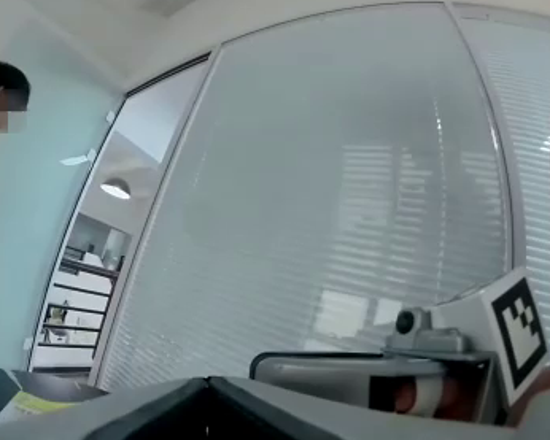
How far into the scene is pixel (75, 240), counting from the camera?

The depth is 86.9 inches.

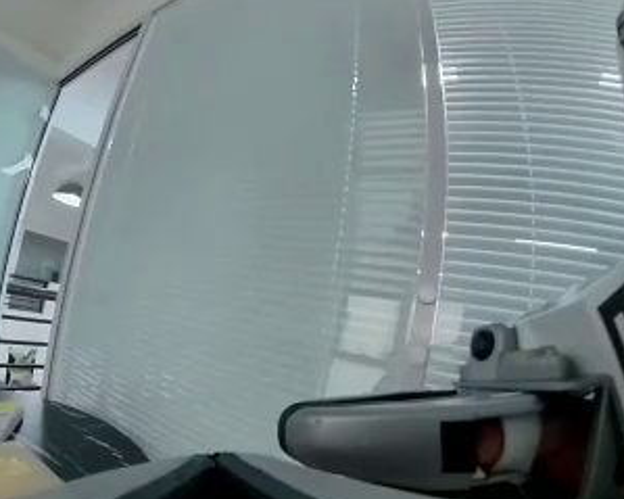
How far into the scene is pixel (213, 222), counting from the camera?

The depth is 29.3 inches.

